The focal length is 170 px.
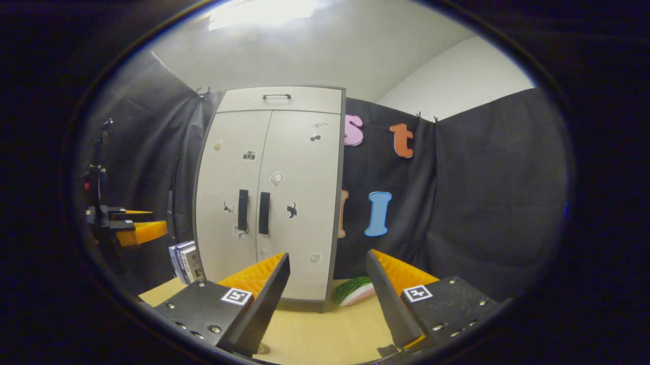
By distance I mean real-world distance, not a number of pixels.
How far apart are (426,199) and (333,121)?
0.894 m

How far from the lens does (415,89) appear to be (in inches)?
57.71

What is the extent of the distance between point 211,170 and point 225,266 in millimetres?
403

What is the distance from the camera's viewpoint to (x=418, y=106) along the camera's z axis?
1411 mm

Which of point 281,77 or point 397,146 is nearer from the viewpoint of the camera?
point 397,146

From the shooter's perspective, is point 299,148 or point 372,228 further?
point 372,228

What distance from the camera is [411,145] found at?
101.7 centimetres

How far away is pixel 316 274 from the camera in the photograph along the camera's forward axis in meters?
0.497

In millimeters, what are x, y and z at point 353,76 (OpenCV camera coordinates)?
(396, -1796, 1812)

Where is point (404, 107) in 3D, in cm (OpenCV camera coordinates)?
(99.6, -112.3, 165.0)

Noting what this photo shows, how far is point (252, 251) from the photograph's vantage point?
47.5 cm

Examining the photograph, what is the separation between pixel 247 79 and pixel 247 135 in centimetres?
213.5

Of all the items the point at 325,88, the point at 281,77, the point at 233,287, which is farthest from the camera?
the point at 281,77

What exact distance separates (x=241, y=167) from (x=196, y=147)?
633 millimetres

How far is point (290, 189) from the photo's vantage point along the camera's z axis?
1.667ft

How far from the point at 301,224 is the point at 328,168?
0.227 metres

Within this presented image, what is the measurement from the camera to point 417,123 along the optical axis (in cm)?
105.7

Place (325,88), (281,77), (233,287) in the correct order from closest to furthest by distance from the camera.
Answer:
(233,287), (325,88), (281,77)

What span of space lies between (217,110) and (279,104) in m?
0.274

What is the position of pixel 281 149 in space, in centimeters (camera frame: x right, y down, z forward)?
(-14.7, -13.9, 51.7)

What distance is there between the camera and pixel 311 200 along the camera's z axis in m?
0.514

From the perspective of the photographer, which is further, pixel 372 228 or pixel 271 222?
pixel 372 228

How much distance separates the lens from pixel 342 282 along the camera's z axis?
859 millimetres
